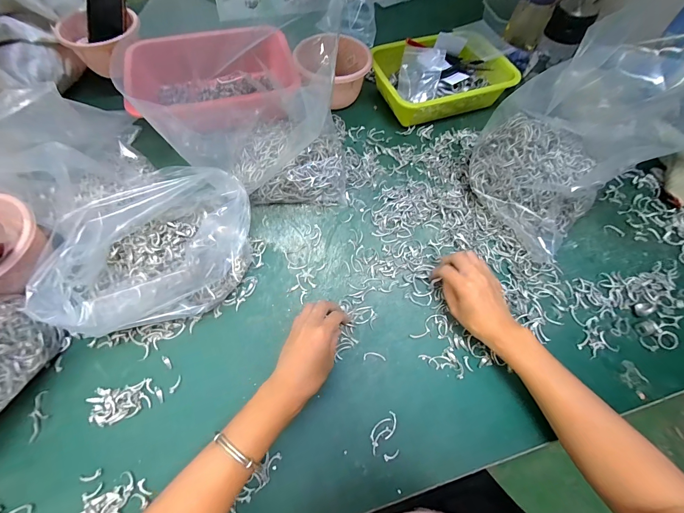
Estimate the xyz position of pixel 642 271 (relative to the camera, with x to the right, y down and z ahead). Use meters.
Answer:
(0.460, 0.023, 0.492)

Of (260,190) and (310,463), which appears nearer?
(310,463)

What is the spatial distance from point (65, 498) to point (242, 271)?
30.5 centimetres

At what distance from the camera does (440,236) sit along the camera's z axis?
521 millimetres

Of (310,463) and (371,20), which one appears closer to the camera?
(310,463)

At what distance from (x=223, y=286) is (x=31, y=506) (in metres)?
0.297

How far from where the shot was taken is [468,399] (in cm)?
40.1

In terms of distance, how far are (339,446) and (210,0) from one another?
109.3cm

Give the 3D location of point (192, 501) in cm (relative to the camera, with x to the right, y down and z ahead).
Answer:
(-12.9, 21.0, 27.6)

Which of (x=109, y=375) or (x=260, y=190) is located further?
(x=260, y=190)

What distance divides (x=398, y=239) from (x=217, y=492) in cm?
38.8

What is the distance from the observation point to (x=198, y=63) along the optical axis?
0.701 meters

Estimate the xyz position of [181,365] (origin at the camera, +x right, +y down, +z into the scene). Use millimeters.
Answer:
(-208, 141, 416)

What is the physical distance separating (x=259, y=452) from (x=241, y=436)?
24mm

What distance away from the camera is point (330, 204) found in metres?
0.547

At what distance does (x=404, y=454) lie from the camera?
0.372 meters

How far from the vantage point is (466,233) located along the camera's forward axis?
1.695ft

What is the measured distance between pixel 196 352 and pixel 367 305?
0.239m

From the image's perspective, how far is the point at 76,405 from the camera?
1.280 feet

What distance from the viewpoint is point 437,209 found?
0.542m

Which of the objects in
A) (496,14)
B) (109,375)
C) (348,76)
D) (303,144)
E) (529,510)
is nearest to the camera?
(109,375)

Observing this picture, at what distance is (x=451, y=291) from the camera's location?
417mm

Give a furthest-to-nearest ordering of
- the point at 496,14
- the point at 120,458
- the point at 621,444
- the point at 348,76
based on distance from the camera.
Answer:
the point at 496,14
the point at 348,76
the point at 120,458
the point at 621,444
